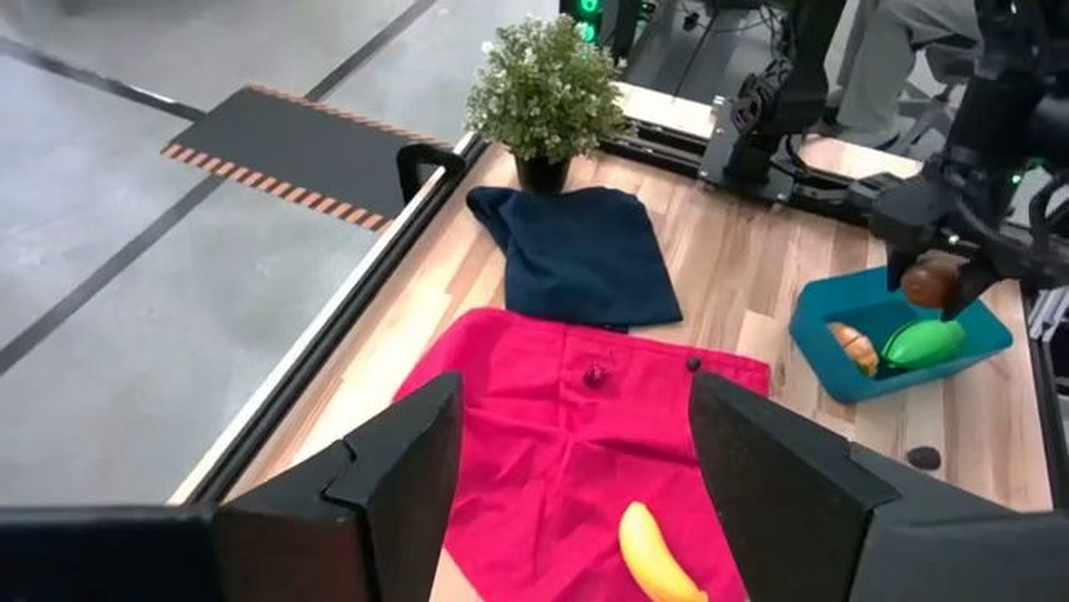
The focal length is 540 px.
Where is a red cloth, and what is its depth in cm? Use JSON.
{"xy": [577, 448], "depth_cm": 51.8}
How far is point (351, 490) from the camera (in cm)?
6.1
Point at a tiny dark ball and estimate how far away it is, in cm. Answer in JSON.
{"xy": [926, 454], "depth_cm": 52.9}
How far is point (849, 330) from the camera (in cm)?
58.9
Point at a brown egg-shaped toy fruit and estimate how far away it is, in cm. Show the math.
Pixel: (856, 343)
Endpoints: (837, 323), (876, 368)
Size in the image = √((876 - 837)² + (368 - 323)²) = 60 px
Physical size ≈ 6.1 cm
Depth = focal length · physical size / size in the image = 540 · 6.1 / 60 = 54.9 cm
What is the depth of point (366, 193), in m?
1.963
